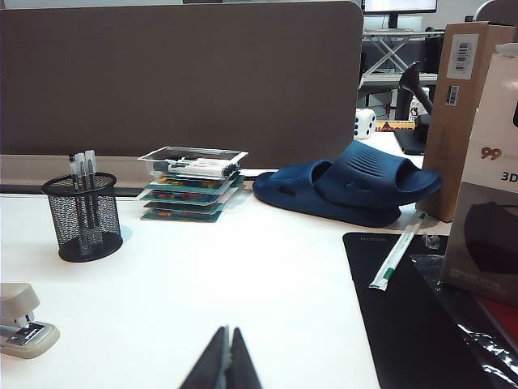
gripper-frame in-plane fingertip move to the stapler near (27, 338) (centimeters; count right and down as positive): -22, 22
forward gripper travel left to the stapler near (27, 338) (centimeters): 16
